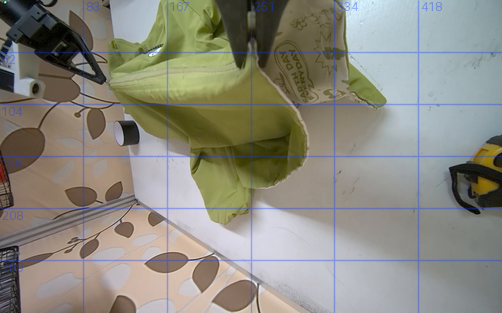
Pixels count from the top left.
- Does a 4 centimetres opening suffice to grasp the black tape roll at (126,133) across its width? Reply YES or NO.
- NO
